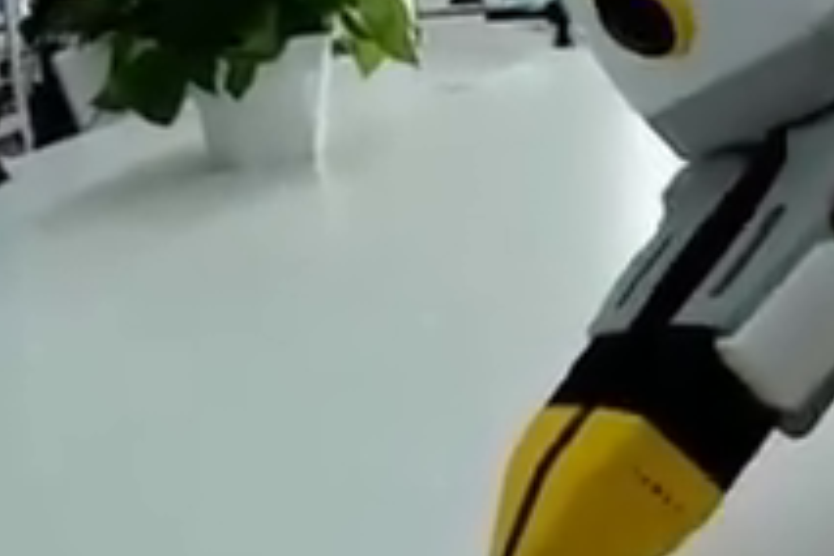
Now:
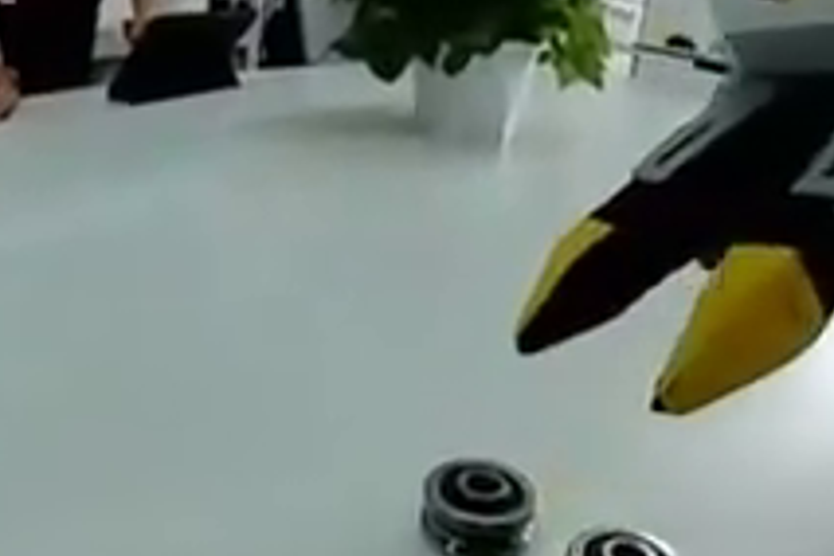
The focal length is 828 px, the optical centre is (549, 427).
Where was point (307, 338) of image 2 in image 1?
[150, 535]
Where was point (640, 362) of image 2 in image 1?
hidden
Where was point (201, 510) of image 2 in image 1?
out of view
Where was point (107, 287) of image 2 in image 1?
out of view
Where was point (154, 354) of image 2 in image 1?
out of view
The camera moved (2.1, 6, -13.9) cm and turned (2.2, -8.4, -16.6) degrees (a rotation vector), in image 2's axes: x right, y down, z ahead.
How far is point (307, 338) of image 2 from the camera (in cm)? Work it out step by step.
In image 1: (150, 535)
Lens distortion: too large to triangulate
Depth by eye ≈ 42.2 cm
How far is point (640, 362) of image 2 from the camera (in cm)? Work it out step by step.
In image 1: hidden, so can't triangulate
Depth by eye ≈ 46.4 cm
